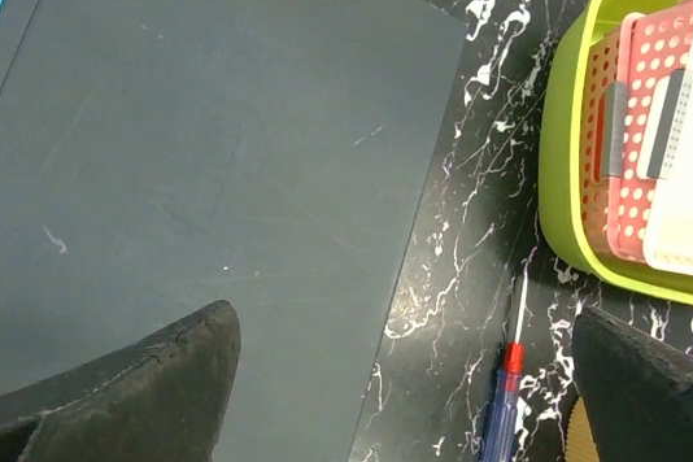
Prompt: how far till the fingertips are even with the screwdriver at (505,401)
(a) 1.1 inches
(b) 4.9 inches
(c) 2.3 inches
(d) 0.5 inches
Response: b

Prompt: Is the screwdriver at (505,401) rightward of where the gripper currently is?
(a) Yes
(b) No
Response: a

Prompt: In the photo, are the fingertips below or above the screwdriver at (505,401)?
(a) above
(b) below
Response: a

